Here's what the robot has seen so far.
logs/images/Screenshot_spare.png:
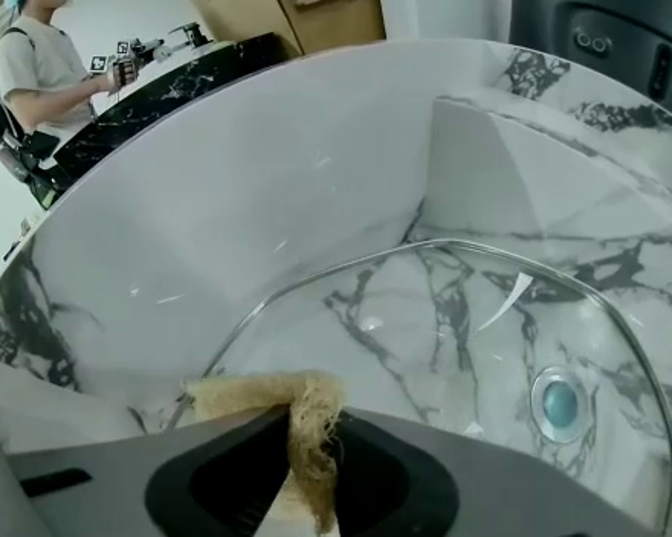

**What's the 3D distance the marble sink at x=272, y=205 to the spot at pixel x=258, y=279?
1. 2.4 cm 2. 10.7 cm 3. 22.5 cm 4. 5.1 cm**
4

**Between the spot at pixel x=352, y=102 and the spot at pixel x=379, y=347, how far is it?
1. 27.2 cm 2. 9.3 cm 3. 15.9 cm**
3

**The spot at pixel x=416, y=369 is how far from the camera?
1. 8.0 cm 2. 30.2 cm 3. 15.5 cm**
3

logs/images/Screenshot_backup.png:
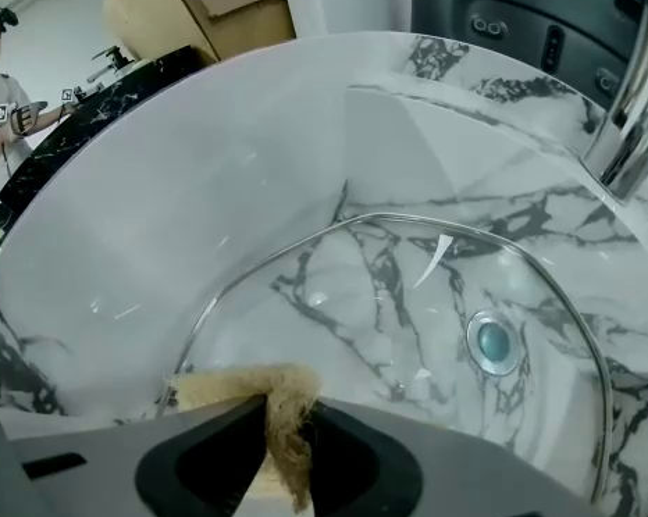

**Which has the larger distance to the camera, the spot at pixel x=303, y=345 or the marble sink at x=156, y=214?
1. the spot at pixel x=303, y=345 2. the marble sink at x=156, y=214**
1

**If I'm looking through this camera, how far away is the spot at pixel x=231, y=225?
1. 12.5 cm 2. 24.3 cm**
1

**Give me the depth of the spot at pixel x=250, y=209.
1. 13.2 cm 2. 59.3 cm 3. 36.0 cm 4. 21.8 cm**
1

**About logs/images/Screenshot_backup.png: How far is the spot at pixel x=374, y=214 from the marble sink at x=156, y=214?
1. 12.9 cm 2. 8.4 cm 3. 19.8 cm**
3

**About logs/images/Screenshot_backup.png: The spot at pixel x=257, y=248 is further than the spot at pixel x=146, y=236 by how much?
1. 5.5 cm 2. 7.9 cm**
2

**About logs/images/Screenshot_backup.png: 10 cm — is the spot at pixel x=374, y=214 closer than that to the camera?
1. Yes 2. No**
2

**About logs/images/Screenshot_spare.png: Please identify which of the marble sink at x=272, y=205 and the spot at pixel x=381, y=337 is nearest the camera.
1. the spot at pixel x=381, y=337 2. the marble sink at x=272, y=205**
2

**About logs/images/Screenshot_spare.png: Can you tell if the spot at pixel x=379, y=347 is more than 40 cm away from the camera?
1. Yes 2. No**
2

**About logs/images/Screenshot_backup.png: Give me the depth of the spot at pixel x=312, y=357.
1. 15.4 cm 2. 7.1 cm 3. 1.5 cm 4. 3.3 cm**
1

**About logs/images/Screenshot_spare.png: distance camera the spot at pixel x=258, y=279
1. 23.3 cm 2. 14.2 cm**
2

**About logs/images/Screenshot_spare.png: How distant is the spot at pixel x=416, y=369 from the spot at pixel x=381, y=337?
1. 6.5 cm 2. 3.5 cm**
2

